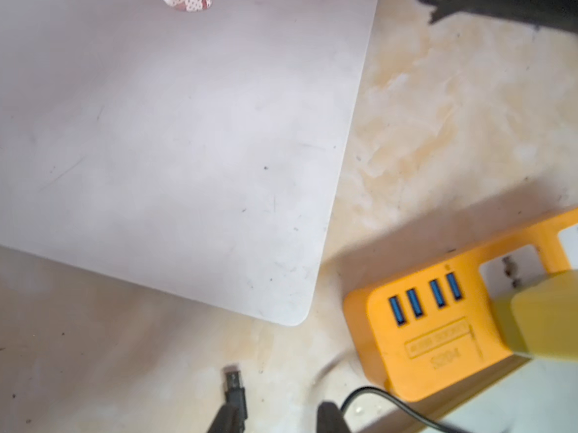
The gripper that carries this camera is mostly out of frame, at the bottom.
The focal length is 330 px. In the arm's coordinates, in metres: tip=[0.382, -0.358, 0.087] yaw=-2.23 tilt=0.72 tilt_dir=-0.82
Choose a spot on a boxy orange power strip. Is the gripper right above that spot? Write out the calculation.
Boxy orange power strip: at (423, 326)
Spot straight below the gripper: (254, 378)
Error right in the picture ≈ 0.074 m
Error up in the picture ≈ 0.024 m
Picture right, in the arm's axes = (cos(yaw), sin(yaw)) = (cos(-2.23), sin(-2.23)) = (-0.612, -0.790)
Picture up, in the arm's axes = (-sin(yaw), cos(yaw)) = (0.790, -0.612)
Move = error right * picture right + error up * picture up = 0.074 * (-0.612, -0.790) + 0.024 * (0.790, -0.612) = (-0.026, -0.073) m
Target = tip + move = (0.382, -0.358) + (-0.026, -0.073) = (0.356, -0.431) m
Distance to move = sqrt((-0.026)^2 + (-0.073)^2) = 0.077 m
Lined up (within 0.02 m)? 0.077 >= 0.02, so no
